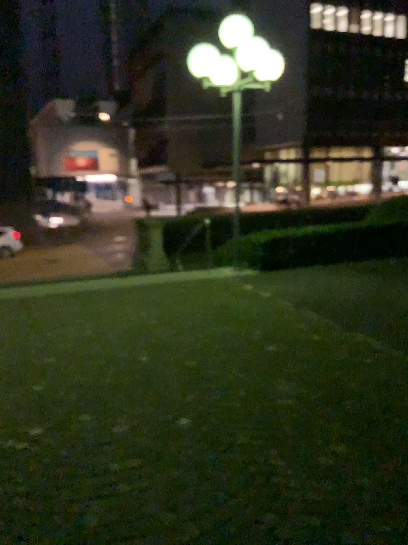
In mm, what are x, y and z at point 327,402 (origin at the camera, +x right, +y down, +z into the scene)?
(876, 957, 3256)

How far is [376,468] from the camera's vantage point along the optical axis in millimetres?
2496

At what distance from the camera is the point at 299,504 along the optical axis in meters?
2.24

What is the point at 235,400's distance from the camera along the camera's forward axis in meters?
3.33

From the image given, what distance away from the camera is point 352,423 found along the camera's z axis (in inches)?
117

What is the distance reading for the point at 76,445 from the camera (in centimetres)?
281

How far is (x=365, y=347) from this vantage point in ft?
14.2

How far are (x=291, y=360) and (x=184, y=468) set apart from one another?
1.77 metres

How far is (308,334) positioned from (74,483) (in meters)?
2.92

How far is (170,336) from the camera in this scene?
4.84 meters

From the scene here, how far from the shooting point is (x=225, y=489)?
2357mm

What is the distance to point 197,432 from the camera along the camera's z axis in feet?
9.59

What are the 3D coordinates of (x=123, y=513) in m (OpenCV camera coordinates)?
(-0.38, 1.18, 2.21)

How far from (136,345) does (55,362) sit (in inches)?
31.4

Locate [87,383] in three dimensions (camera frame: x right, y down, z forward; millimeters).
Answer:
(-931, 935, 3703)

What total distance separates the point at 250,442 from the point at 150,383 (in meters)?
1.15

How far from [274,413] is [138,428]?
0.91 m
